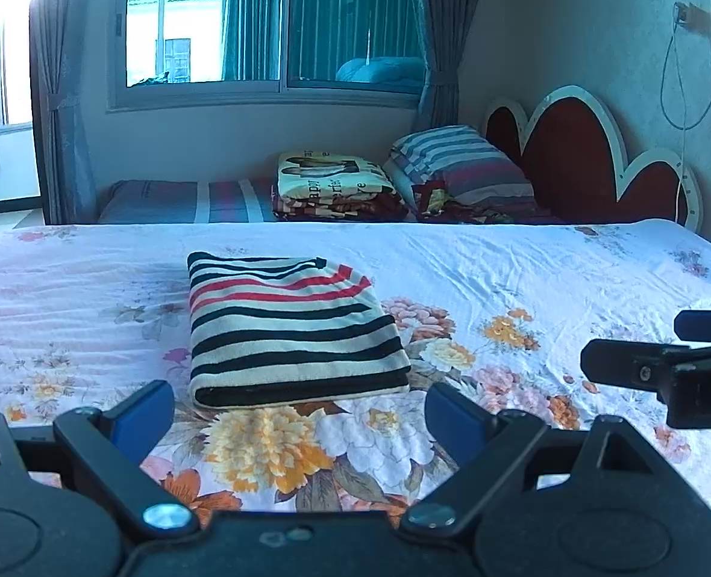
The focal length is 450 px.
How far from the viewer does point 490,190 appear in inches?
70.23

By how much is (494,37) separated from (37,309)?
2517 mm

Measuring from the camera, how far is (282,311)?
48.7 centimetres

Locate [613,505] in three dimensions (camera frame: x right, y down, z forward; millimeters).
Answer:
(45, 36, 60)

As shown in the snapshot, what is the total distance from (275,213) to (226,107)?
738 millimetres

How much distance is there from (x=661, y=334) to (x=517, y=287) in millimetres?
287

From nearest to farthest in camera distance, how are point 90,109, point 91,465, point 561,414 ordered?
point 91,465 → point 561,414 → point 90,109

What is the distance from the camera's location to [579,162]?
175.0 cm

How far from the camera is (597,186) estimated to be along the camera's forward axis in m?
1.67

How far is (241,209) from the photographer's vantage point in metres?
1.73

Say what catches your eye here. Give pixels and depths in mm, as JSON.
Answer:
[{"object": "red headboard", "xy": [584, 160], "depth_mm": 1723}, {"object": "folded striped garment", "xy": [290, 330], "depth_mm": 458}, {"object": "floral bedsheet", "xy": [522, 281], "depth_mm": 754}, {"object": "folded blanket", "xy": [331, 178], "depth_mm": 1744}]

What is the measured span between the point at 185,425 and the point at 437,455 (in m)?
0.24

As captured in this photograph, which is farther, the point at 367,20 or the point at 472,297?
the point at 367,20

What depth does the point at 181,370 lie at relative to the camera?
454 millimetres

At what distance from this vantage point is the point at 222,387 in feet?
1.29

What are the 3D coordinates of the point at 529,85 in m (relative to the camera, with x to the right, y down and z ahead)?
(0.950, -1.055, 2.064)

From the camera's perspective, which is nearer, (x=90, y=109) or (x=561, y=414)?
(x=561, y=414)

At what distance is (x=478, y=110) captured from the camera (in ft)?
7.65
